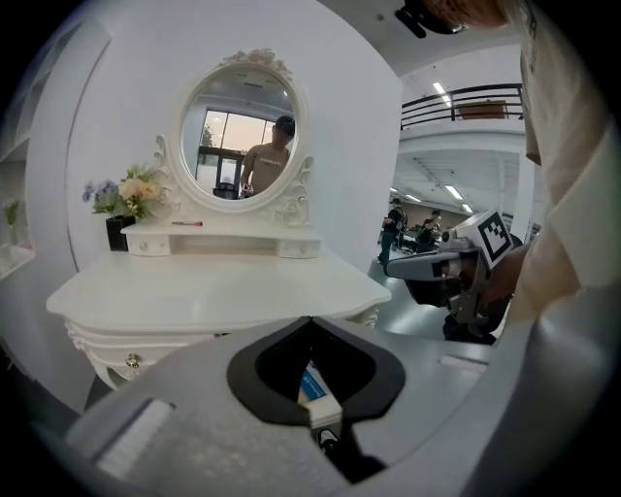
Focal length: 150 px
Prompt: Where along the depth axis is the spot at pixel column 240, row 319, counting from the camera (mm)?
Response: Somewhere near 264mm.

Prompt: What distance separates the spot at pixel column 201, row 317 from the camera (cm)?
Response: Estimated at 23.7cm.

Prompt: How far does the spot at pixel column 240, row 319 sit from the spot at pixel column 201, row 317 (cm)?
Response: Roughly 8.1cm.

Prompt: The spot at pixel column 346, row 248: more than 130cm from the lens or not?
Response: Nope.

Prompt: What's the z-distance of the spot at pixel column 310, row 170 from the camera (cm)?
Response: Depth: 61.1cm.

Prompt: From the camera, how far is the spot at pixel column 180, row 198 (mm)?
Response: Depth: 430mm.

